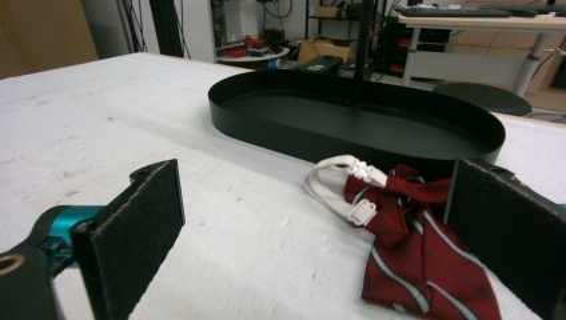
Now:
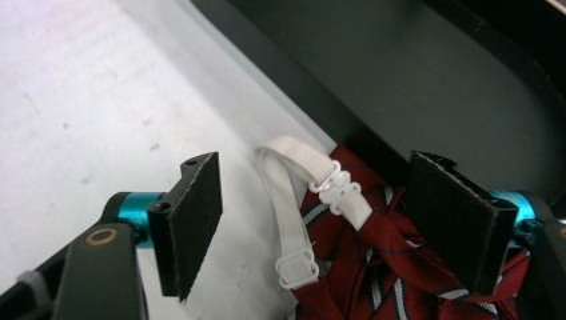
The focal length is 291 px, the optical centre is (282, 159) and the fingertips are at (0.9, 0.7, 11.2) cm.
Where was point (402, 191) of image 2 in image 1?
[398, 168]
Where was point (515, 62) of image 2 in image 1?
[425, 120]
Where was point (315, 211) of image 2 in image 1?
[356, 197]
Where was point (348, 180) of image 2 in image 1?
[366, 164]
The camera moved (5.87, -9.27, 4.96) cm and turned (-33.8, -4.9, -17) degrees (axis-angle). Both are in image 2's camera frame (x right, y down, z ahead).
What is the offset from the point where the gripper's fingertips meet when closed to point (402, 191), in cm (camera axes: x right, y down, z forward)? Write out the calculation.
Same point in image 1: (398, 168)
Lens distortion: small
Corrected for the turn = (398, 168) rotated by (33.8, 4.9, 17) degrees = (466, 25)
Disparity in y = 25 - 191 = -166 px
Pixels from centre = 25 - 159 = -134 px
Depth = (focal length * move down - pixels from centre * move ahead) / disparity = (291 * (-9.27) - (-134) * 4.96) / (-166) = (-2697.57 - (-664.64)) / (-166) = -2032.93 / (-166) = 12.2 cm
Right of the camera = (x - centre x) * depth / focal length = (402 - 282) * 12.2 / 291 = 5.0 cm
Down from the camera = (y - centre y) * depth / focal length = (191 - 159) * 12.2 / 291 = 1.3 cm
Offset = (right, down, depth) - fingertips = (5.0, 1.3, 12.2) - (0.9, 0.7, 11.2) = (4.1, 0.6, 1.0) cm
Would closing now pinch that exact spot? maybe
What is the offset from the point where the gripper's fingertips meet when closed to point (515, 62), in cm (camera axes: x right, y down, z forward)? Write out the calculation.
Same point in image 1: (425, 120)
Lens distortion: small
Corrected for the turn = (425, 120) rotated by (33.8, 4.9, 17) degrees = (538, -31)
Disparity in y = -31 - 62 = -93 px
Pixels from centre = -31 - 159 = -190 px
Depth = (focal length * move down - pixels from centre * move ahead) / disparity = (291 * (-9.27) - (-190) * 4.96) / (-93) = (-2697.57 - (-942.4)) / (-93) = -1755.17 / (-93) = 18.9 cm
Right of the camera: about 15.3 cm
Down from the camera: about -6.4 cm
Offset = (right, down, depth) - fingertips = (15.3, -6.4, 18.9) - (0.9, 0.7, 11.2) = (14.4, -7.1, 7.7) cm
Would closing now pinch that exact spot? no
